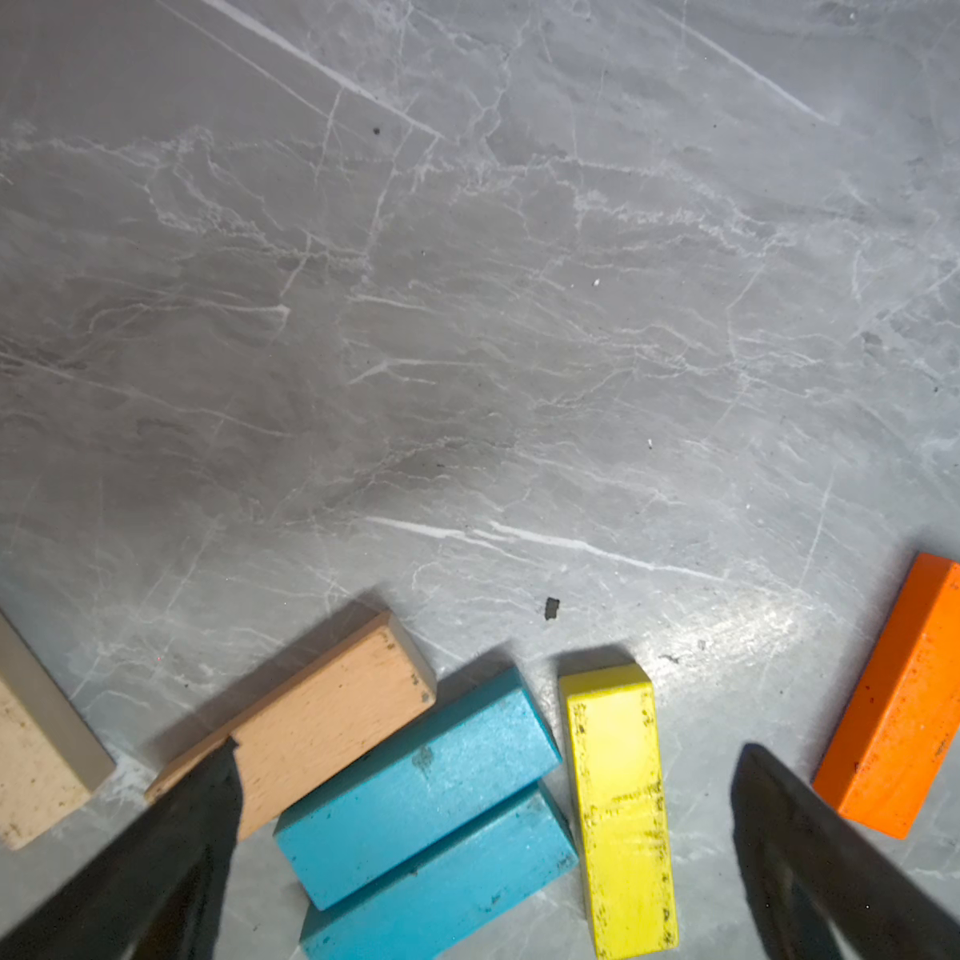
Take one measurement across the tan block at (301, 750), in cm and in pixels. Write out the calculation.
Real size ≈ 3.1 cm
Edge pixels: (263, 696), (324, 782)
Size in the image = √((324 - 263)² + (782 - 696)²) = 105 px
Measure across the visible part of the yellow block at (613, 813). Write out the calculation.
Real size ≈ 2.9 cm
Edge pixels: (579, 818), (665, 807)
Size in the image = √((665 - 579)² + (818 - 807)²) = 87 px
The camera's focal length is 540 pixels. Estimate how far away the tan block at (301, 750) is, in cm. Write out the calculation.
Distance = focal length × real size / size in the image = 540 × 3.1 / 105 = 15.9 cm
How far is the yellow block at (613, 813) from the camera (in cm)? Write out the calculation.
Distance = focal length × real size / size in the image = 540 × 2.9 / 87 = 18.0 cm
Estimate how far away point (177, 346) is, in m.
0.17
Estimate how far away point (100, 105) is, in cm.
15.8
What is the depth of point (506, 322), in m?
0.17
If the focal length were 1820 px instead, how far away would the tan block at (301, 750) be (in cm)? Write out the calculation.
Distance = focal length × real size / size in the image = 1820 × 3.1 / 105 = 53.7 cm
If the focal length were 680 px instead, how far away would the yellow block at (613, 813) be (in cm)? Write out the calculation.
Distance = focal length × real size / size in the image = 680 × 2.9 / 87 = 22.7 cm
